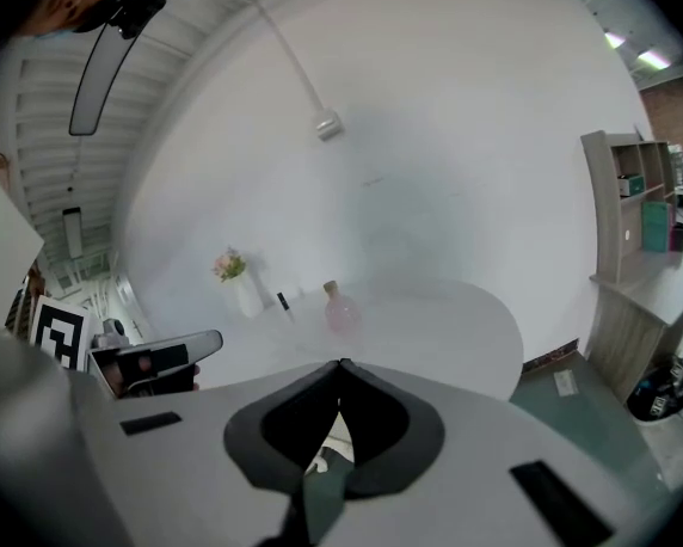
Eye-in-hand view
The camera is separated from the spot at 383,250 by 0.619 metres.
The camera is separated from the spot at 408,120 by 0.454 metres.
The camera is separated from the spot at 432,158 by 0.477 metres.
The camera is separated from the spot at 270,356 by 0.388 metres.
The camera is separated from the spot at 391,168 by 0.527 metres.
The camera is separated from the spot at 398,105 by 0.445 metres.
